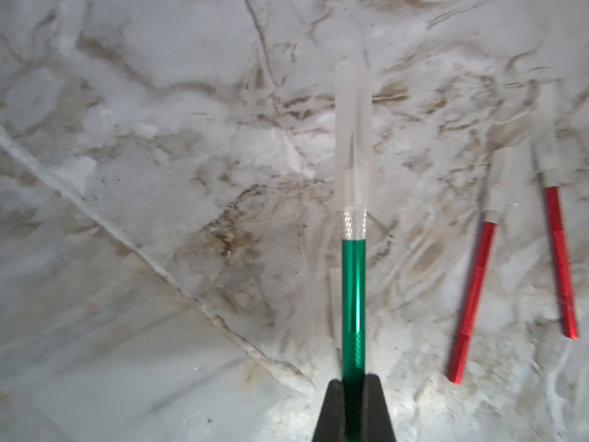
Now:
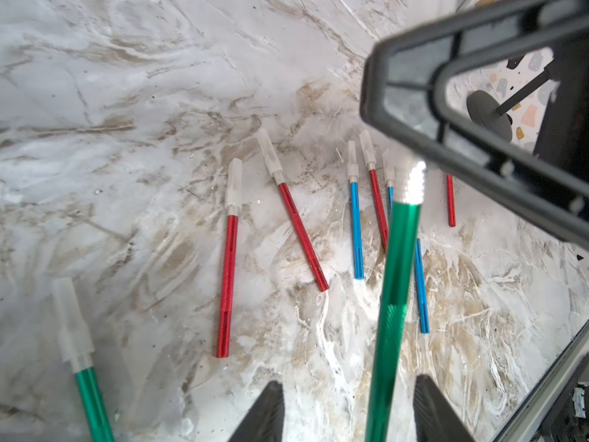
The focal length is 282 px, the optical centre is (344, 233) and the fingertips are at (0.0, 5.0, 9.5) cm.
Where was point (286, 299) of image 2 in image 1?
[523, 334]
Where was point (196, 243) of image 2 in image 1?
[446, 246]
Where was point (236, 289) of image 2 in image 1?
[475, 309]
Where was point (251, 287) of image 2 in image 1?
[491, 310]
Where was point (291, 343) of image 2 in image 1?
[518, 386]
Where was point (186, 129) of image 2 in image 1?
[456, 100]
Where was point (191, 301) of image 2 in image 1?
[432, 311]
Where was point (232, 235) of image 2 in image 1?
[486, 246]
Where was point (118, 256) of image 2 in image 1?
[378, 247]
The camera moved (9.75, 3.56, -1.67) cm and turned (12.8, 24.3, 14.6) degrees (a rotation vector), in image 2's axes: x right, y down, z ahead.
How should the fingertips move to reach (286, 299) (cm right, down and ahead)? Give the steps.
Same point in image 1: (523, 334)
Lens distortion: small
With the camera's turn undone = (523, 334) rotated by (-12.8, -24.3, -14.6) degrees = (417, 355)
Shift in x = 417 − 286 = 131 px
Pixels from centre = 417 − 344 = 73 px
Depth = (focal length × move right − pixels from centre × move ahead) / shift = (282 × 9.75 − 73 × (-1.67)) / 131 = (2749.5 − (-121.91)) / 131 = 2871.41 / 131 = 21.9 cm
Right of the camera ≈ -4.5 cm
Down from the camera ≈ 4.8 cm
Offset = (right, down, depth) − fingertips = (-4.5, 4.8, 21.9) − (0.0, 5.0, 9.5) = (-4.5, -0.2, 12.4) cm
Between the fingers? no
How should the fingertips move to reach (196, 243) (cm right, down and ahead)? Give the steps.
Same point in image 1: (446, 246)
Lens distortion: small
With the camera's turn undone = (446, 246) rotated by (-12.8, -24.3, -14.6) degrees = (332, 298)
Shift in x = 332 − 196 = 136 px
Pixels from centre = 332 − 344 = -12 px
Depth = (focal length × move right − pixels from centre × move ahead) / shift = (282 × 9.75 − (-12) × (-1.67)) / 136 = (2749.5 − 20.04) / 136 = 2729.46 / 136 = 20.1 cm
Right of the camera = (x − centre x) × depth / focal length = (196 − 344) × 20.1 / 282 = -10.5 cm
Down from the camera = (y − centre y) × depth / focal length = (243 − 233) × 20.1 / 282 = 0.7 cm
Offset = (right, down, depth) − fingertips = (-10.5, 0.7, 20.1) − (0.0, 5.0, 9.5) = (-10.5, -4.3, 10.6) cm
Between the fingers? no
